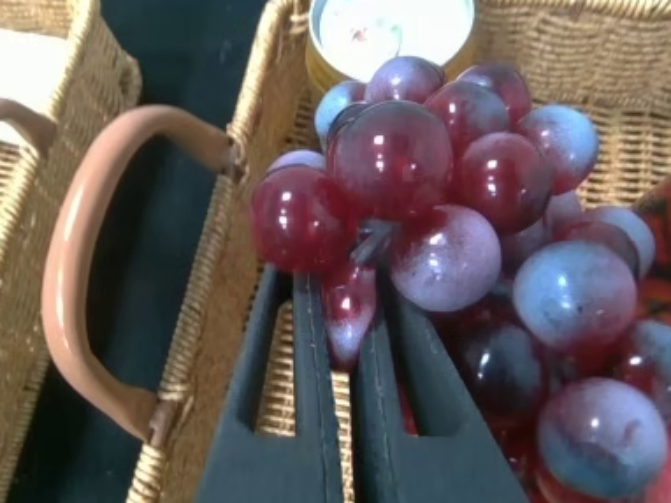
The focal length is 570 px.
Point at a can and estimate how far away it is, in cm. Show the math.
Pixel: (392, 6)
Edges: (310, 31), (475, 7)
Size in pixels = √((475 − 310)² + (31 − 7)²) = 167 px
Physical size ≈ 6.0 cm
Depth = focal length × physical size ÷ size in pixels = 570 × 6.0 ÷ 167 = 20.5 cm
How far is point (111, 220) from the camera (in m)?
0.312
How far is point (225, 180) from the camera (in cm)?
23.0
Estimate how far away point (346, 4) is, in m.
0.214
